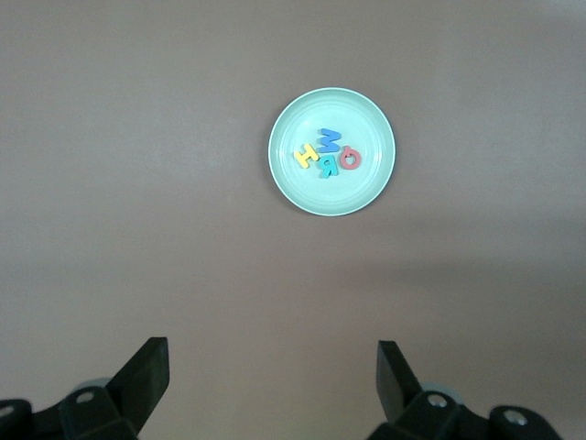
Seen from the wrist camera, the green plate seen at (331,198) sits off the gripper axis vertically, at 6.7 cm up.
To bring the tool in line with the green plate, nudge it right.
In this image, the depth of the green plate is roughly 58.8 cm.
